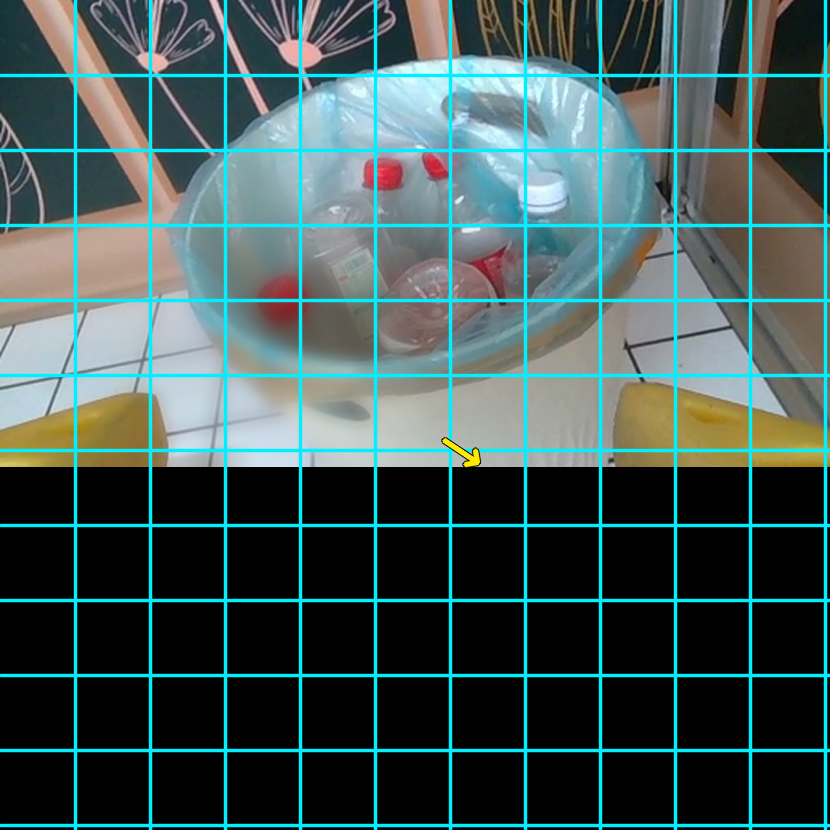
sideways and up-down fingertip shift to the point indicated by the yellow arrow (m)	0.053 to the right and 0.204 down
